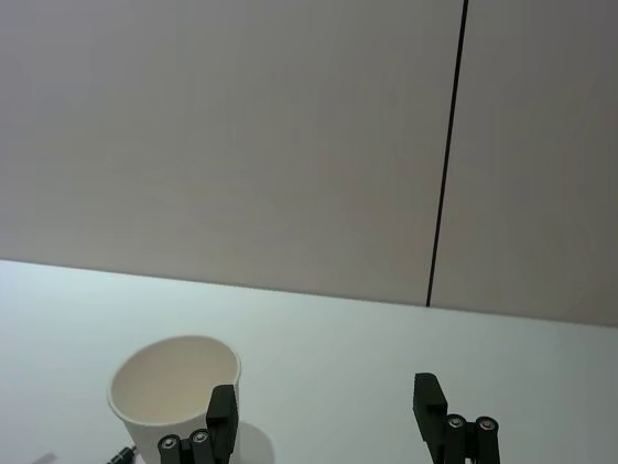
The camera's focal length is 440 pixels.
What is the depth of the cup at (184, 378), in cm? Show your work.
Physical size ~ 9.1 cm
Opposite edges: (131, 436), (218, 342)
Apparent size = sqrt((218 - 131)**2 + (436 - 342)**2) = 128 px
Depth = focal length * physical size / apparent size = 440 * 9.1 / 128 = 31.3 cm
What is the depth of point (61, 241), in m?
0.646
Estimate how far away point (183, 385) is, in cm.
35.2
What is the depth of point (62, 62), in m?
0.498
